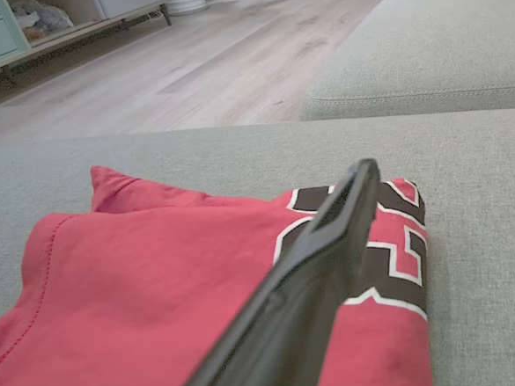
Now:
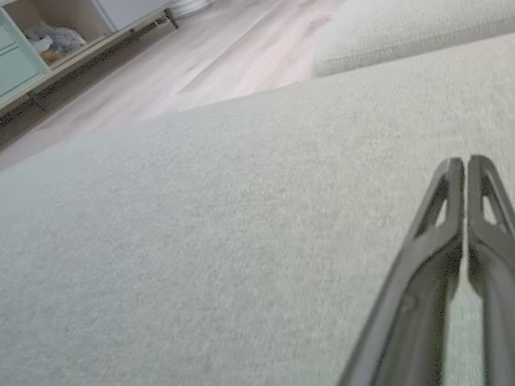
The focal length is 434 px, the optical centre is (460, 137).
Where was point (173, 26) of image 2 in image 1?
[166, 22]
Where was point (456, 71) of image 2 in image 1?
[447, 147]
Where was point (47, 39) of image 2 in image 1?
[33, 15]
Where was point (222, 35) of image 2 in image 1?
[214, 40]
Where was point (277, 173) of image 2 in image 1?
hidden
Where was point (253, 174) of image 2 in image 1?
hidden
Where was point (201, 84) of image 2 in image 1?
[183, 87]
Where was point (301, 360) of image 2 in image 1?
out of view
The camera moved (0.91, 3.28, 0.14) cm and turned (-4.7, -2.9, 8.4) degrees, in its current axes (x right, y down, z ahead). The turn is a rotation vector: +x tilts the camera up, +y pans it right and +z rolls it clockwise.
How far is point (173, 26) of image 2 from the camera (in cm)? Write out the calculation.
Same point in image 1: (166, 22)
Lens distortion: small
With the camera's turn undone = (166, 22) rotated by (4.7, 2.9, -8.4) degrees = (175, 30)
Parallax in y = 30 - 26 = 4 px, too small to triangulate
Estimated depth ≈ 282.5 cm
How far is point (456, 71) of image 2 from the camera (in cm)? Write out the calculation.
Same point in image 1: (447, 147)
Lens distortion: small
With the camera's turn undone = (447, 147) rotated by (4.7, 2.9, -8.4) degrees = (468, 112)
Parallax in y = 112 - 71 = 41 px
Pixels from centre = 112 - 137 = -25 px
Depth = (focal length * move down - pixels from centre * move ahead) / parallax = (434 * 3.28 - (-25) * 0.14) / 41 = (1423.52 - (-3.5)) / 41 = 1427.02 / 41 = 34.8 cm
